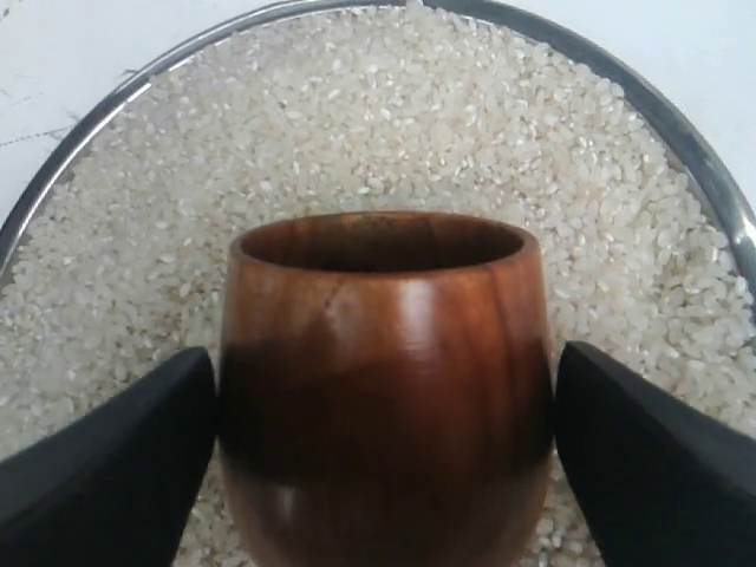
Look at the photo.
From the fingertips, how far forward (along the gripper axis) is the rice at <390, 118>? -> 7.6 centimetres.
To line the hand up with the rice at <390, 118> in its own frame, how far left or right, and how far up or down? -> 0.3 centimetres right and 5.3 centimetres up.
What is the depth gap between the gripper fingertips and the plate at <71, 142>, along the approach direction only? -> 10.4 centimetres.
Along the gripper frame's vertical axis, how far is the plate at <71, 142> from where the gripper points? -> 4.1 centimetres up.
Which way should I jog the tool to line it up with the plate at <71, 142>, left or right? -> Left.
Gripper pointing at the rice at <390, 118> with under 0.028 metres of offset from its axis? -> No.
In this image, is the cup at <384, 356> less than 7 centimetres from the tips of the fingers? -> Yes.
